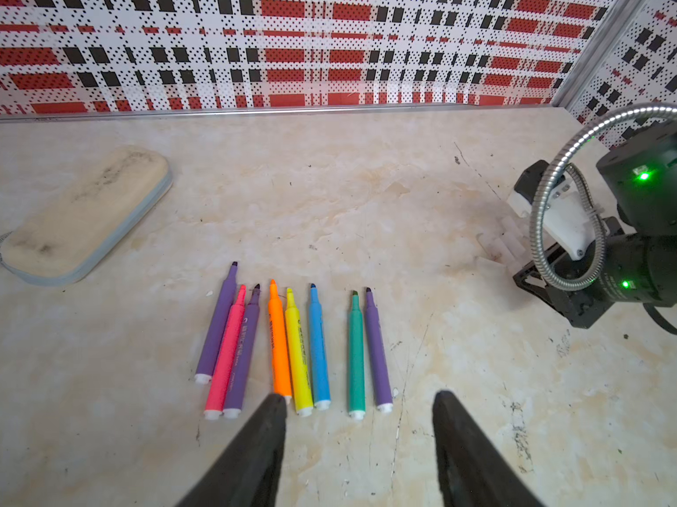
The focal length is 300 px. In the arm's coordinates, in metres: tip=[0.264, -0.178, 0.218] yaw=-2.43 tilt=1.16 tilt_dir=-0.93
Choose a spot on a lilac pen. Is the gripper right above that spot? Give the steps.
Lilac pen: at (234, 396)
Where the gripper would land: (322, 465)
Offset right in the picture ~ -0.082 m
Offset up in the picture ~ 0.046 m
Picture right, in the arm's axes = (cos(yaw), sin(yaw)) = (cos(-2.43), sin(-2.43)) = (-0.757, -0.653)
Picture up, in the arm's axes = (-sin(yaw), cos(yaw)) = (0.653, -0.757)
Move = offset right * picture right + offset up * picture up = -0.082 * (-0.757, -0.653) + 0.046 * (0.653, -0.757) = (0.092, 0.019) m
Target = tip + move = (0.264, -0.178) + (0.092, 0.019) = (0.356, -0.159) m
Length of the move = sqrt(0.092**2 + 0.019**2) = 0.094 m
Lined up (within 0.02 m)? 0.094 >= 0.02, so no
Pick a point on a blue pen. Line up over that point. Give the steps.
Blue pen: at (316, 321)
Where the gripper would land: (322, 465)
Offset right in the picture ~ -0.015 m
Offset up in the picture ~ 0.116 m
Picture right, in the arm's axes = (cos(yaw), sin(yaw)) = (cos(-2.43), sin(-2.43)) = (-0.757, -0.653)
Picture up, in the arm's axes = (-sin(yaw), cos(yaw)) = (0.653, -0.757)
Move = offset right * picture right + offset up * picture up = -0.015 * (-0.757, -0.653) + 0.116 * (0.653, -0.757) = (0.087, -0.078) m
Target = tip + move = (0.264, -0.178) + (0.087, -0.078) = (0.351, -0.256) m
Length of the move = sqrt(0.087**2 + (-0.078)**2) = 0.117 m
Lined up before the move (within 0.02 m)? 0.117 >= 0.02, so no
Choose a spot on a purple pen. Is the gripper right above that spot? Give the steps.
Purple pen: at (372, 314)
Where the gripper would land: (322, 465)
Offset right in the picture ~ 0.045 m
Offset up in the picture ~ 0.129 m
Picture right, in the arm's axes = (cos(yaw), sin(yaw)) = (cos(-2.43), sin(-2.43)) = (-0.757, -0.653)
Picture up, in the arm's axes = (-sin(yaw), cos(yaw)) = (0.653, -0.757)
Move = offset right * picture right + offset up * picture up = 0.045 * (-0.757, -0.653) + 0.129 * (0.653, -0.757) = (0.050, -0.127) m
Target = tip + move = (0.264, -0.178) + (0.050, -0.127) = (0.314, -0.305) m
Length of the move = sqrt(0.050**2 + (-0.127)**2) = 0.136 m
Lined up (within 0.02 m)? 0.136 >= 0.02, so no
